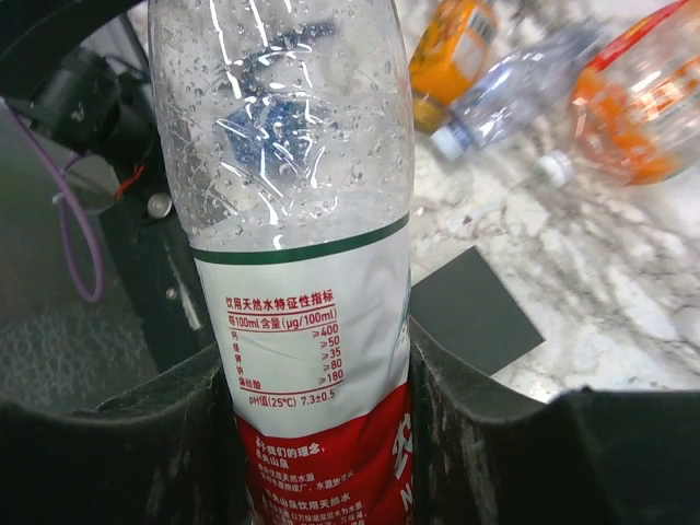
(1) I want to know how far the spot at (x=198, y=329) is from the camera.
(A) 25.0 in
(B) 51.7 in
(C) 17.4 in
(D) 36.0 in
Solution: (C) 17.4 in
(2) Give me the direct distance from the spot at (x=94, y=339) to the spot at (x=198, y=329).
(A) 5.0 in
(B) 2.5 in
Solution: (A) 5.0 in
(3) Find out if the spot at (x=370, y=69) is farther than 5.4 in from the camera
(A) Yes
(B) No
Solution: (B) No
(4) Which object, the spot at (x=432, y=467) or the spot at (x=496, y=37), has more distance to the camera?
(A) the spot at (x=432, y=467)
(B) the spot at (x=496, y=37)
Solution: (B) the spot at (x=496, y=37)
